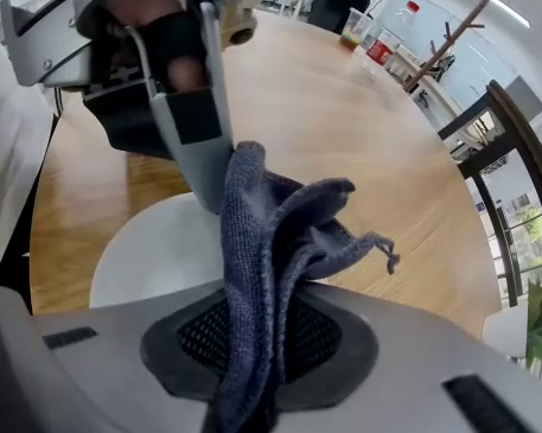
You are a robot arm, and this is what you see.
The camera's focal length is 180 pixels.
(1) Is distance camera to the surface at x=410, y=239 smaller than 35 cm? Answer yes or no.
Solution: yes
(2) Is the distance from the camera to the surface at x=383, y=153 smaller than the distance from the camera to the crumpled blue-grey cloth at pixel x=263, y=243? Answer yes or no.
Solution: no
(3) Can you tell how far the surface at x=298, y=101 is from the camera? Report lengths in centimetres. Use a full sentence.
Solution: The camera is separated from the surface at x=298, y=101 by 20.3 cm.
